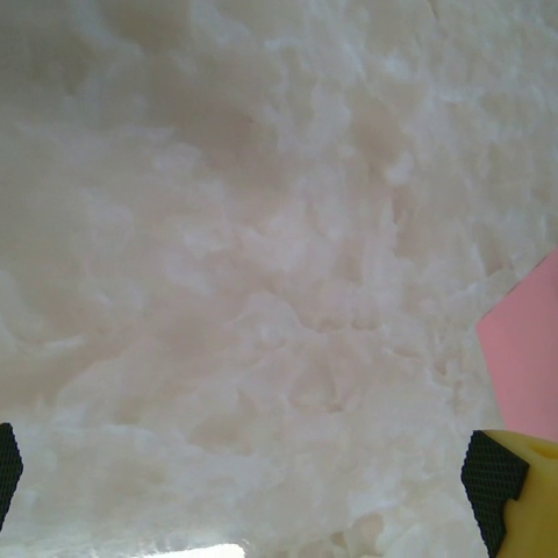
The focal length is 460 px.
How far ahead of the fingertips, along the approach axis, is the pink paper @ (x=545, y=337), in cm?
22.2cm
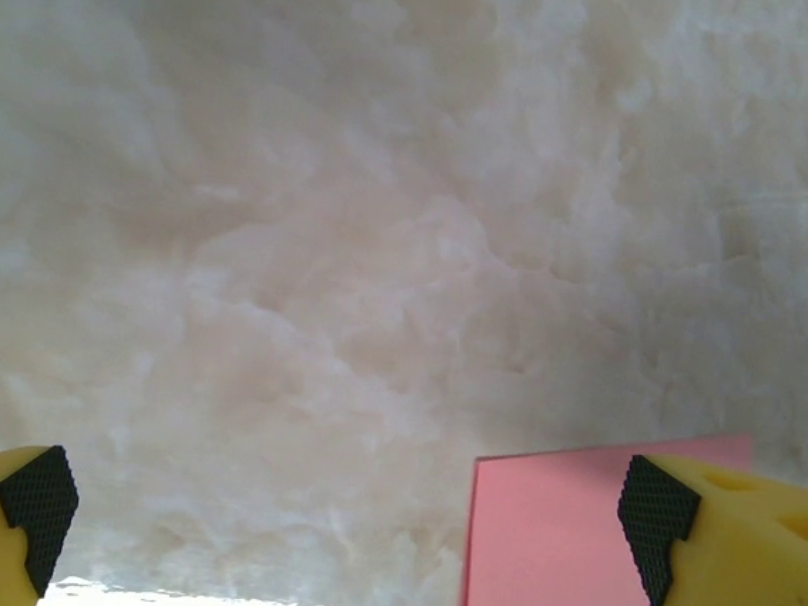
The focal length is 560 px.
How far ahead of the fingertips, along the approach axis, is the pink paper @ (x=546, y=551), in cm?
9.8cm
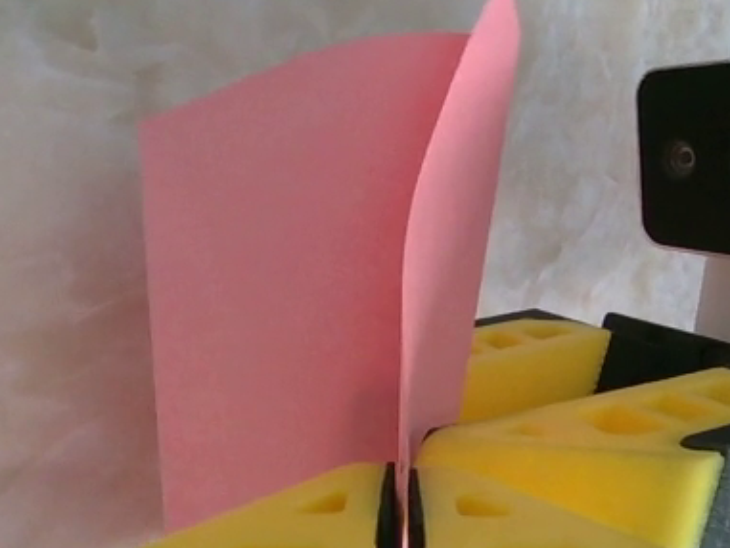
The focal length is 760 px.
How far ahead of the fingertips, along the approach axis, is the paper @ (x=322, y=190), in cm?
4.2cm
